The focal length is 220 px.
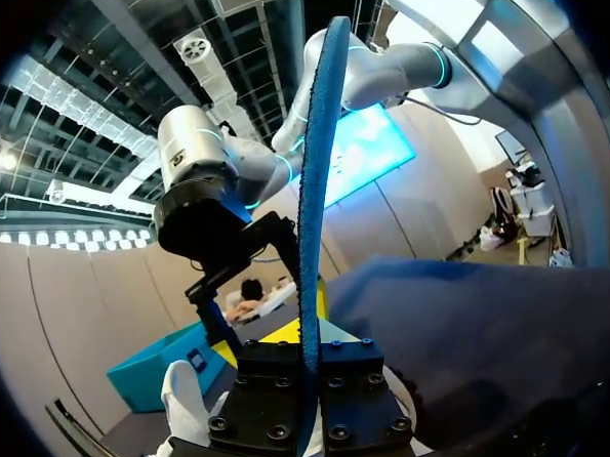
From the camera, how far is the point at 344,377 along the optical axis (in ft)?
0.213

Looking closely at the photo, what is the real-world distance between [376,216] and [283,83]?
4581mm

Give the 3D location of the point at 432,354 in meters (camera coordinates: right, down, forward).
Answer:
(0.153, 0.151, 0.196)

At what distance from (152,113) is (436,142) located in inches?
203.13

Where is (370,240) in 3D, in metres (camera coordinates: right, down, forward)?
(0.650, 0.115, 2.082)

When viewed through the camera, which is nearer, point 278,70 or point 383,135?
point 383,135

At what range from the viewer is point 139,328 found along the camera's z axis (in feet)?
4.978

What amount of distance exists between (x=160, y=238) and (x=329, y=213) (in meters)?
1.996

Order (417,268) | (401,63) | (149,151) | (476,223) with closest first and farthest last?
(401,63), (417,268), (476,223), (149,151)

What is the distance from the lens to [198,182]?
6.18 inches

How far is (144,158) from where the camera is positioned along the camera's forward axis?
356.2 cm

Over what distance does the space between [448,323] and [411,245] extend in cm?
202.7

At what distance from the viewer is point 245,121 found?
463.2 cm

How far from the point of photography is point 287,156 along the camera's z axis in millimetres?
619

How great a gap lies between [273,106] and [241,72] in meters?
1.600

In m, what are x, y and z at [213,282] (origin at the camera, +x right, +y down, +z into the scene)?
(-0.093, 0.054, 0.201)

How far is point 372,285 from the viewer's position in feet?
1.948

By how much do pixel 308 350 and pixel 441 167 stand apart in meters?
2.641

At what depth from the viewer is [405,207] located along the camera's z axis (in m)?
2.046

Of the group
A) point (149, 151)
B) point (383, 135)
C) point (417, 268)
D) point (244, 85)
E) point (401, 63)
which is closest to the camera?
point (401, 63)

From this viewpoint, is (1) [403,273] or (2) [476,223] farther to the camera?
(2) [476,223]

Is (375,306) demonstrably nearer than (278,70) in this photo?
Yes

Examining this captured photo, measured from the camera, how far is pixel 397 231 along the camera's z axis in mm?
2053
